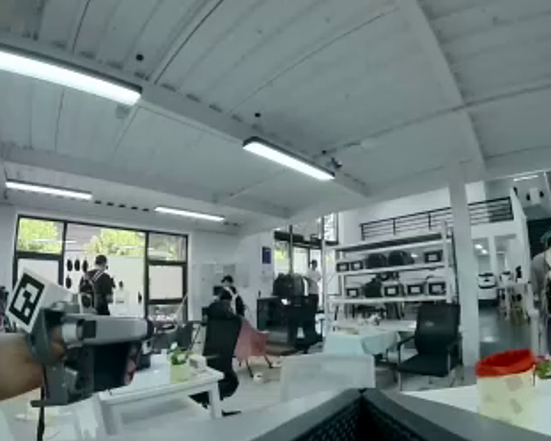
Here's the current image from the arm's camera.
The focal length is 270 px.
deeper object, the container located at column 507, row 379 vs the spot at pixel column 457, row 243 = spot at pixel column 457, row 243
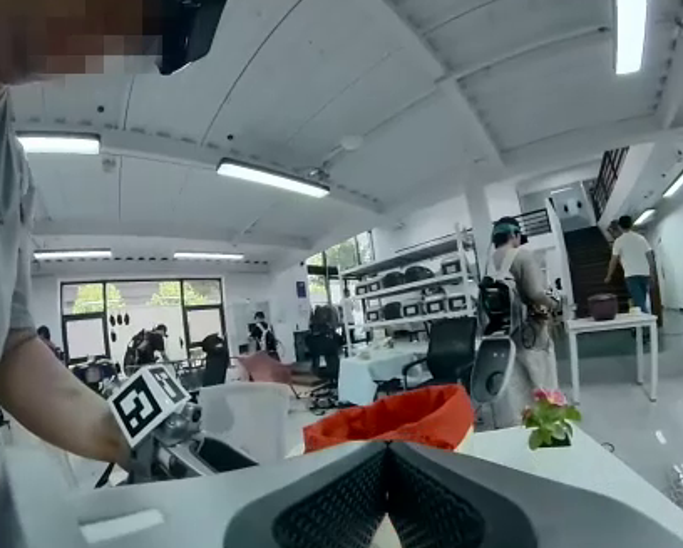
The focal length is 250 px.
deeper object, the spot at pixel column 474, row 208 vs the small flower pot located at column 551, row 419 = spot at pixel column 474, row 208
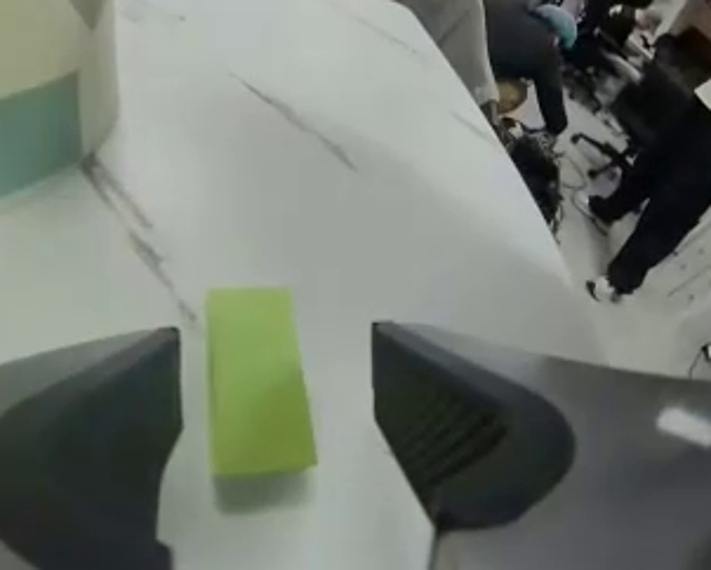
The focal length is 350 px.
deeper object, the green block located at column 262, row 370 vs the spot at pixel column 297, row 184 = spot at pixel column 297, row 184
